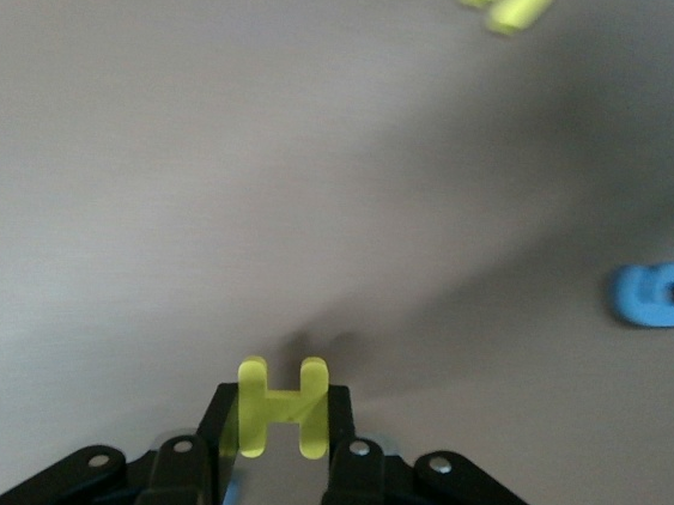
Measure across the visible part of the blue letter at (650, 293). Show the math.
Real size: about 2.3 cm
Edge pixels: (650, 266), (650, 327)
Size in pixels = 327 - 266 = 61 px
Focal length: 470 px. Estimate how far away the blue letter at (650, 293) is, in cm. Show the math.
Depth = focal length * real size / size in pixels = 470 * 2.3 / 61 = 17.7 cm
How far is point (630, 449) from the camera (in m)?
0.182
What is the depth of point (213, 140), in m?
0.177
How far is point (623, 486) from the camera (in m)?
0.183
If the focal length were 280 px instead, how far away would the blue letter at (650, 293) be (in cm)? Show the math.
Depth = focal length * real size / size in pixels = 280 * 2.3 / 61 = 10.6 cm
